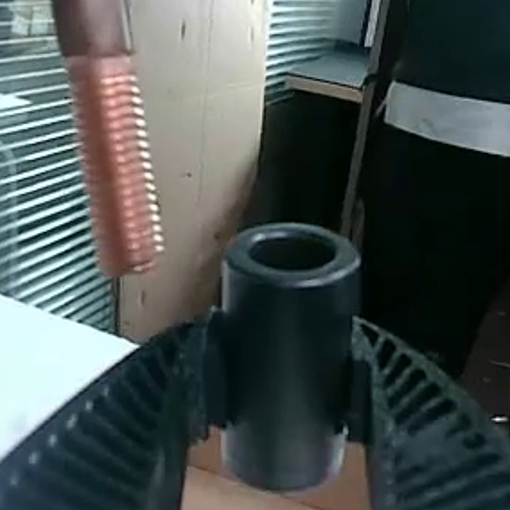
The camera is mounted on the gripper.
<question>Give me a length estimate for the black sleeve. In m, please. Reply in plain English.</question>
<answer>Estimated 0.046m.</answer>
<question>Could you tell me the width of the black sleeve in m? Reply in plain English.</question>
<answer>That'd be about 0.022m.</answer>
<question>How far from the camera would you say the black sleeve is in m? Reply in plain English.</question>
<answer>Approximately 0.128m.</answer>
